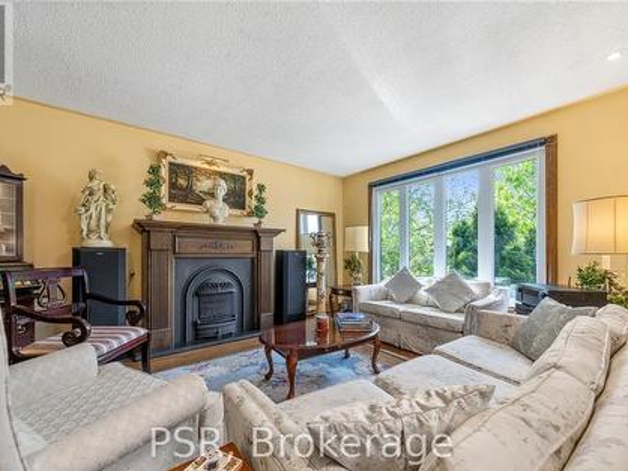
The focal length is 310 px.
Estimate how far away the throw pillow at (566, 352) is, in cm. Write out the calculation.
Endpoints: (531, 367), (606, 379)
Real span: about 25.1 cm
Span in the image = sqrt((606 - 531)^2 + (379 - 367)^2) = 76 px
Distance from the camera = focal length * real span / span in the image = 310 * 25.1 / 76 = 102.4 cm
